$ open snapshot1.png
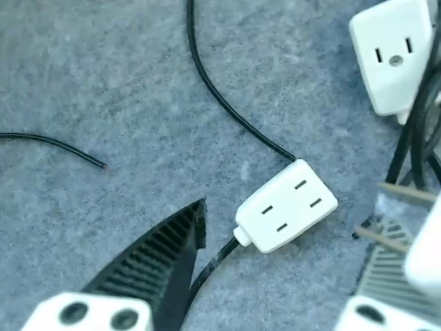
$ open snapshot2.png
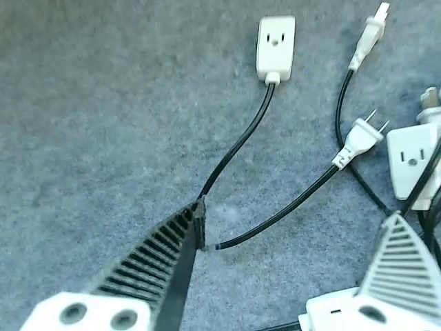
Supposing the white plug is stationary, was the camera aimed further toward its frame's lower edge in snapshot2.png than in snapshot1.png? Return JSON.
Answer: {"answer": "yes"}
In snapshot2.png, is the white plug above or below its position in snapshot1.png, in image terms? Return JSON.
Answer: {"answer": "above"}
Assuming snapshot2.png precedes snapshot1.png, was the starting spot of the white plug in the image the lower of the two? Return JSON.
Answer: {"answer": "no"}
